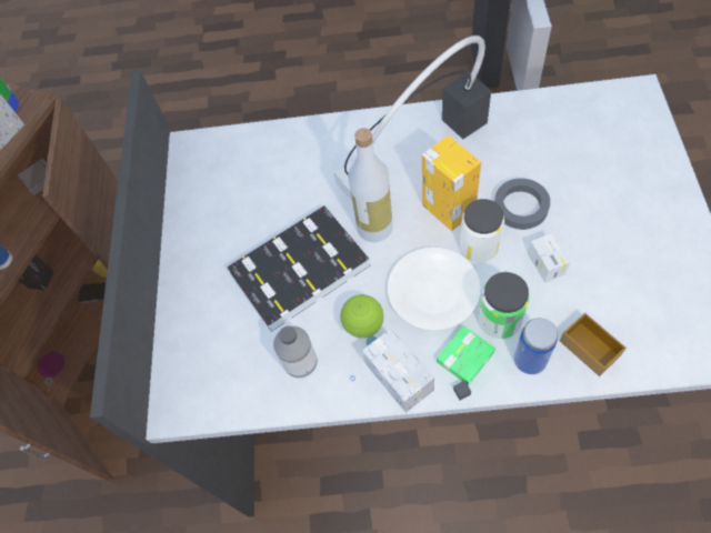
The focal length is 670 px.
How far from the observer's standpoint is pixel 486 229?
4.072 ft

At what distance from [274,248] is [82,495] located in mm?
1249

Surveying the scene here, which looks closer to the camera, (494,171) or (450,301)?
(450,301)

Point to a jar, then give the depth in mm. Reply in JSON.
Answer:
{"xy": [481, 230], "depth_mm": 1242}

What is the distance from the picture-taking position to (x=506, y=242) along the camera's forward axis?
1364 millimetres

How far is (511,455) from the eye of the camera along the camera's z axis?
203.0 cm

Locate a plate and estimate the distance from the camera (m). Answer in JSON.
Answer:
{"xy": [433, 288], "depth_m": 1.325}

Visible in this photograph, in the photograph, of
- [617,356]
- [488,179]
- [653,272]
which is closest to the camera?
[617,356]

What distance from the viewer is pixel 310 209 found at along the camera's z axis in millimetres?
1447

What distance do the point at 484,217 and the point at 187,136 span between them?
29.47 inches

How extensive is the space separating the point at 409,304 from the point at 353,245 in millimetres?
167

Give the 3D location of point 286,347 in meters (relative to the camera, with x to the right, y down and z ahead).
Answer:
(-0.122, 0.141, 1.172)

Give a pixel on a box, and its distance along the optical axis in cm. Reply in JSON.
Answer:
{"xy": [449, 181], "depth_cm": 124.9}

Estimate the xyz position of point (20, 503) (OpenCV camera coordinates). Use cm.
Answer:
(-105.1, 74.4, 209.9)

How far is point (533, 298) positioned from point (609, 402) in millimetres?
966

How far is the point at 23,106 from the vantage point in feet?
5.95

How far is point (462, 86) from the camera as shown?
1.43 metres

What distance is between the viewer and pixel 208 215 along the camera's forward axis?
4.801 ft

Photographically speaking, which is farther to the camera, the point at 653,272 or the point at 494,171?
the point at 494,171

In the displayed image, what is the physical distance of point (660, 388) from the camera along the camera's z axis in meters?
1.20
